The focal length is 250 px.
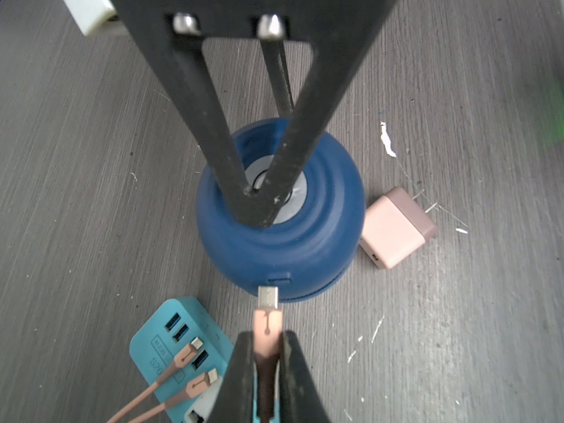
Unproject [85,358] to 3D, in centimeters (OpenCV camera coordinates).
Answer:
(-16.8, 11.7, 20.4)

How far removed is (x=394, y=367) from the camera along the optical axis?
18.8cm

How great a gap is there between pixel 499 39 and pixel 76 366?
1.551ft

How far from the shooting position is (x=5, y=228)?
0.243 meters

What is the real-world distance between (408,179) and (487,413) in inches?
6.24

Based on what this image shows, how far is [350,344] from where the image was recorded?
194 millimetres

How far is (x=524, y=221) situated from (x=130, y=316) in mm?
326

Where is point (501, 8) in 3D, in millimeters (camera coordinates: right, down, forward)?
(215, -188, 261)

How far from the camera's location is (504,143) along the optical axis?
225 millimetres

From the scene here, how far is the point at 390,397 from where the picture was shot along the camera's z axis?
18.4 centimetres

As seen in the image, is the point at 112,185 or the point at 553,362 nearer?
the point at 553,362

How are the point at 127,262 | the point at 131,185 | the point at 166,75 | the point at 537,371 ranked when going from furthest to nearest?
the point at 131,185 → the point at 127,262 → the point at 537,371 → the point at 166,75

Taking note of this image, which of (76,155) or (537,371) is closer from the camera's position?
(537,371)

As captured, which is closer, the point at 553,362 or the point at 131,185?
the point at 553,362

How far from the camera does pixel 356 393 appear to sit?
0.608ft

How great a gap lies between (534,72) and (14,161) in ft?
1.771

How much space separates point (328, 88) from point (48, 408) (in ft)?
0.995

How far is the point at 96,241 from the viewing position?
230 mm

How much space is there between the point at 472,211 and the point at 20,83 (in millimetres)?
524

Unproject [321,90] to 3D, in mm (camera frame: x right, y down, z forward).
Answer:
(10, -28, 63)

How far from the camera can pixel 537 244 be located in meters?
0.204

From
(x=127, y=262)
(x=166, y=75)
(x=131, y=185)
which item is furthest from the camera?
(x=131, y=185)

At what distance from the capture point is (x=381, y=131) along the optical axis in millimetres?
236
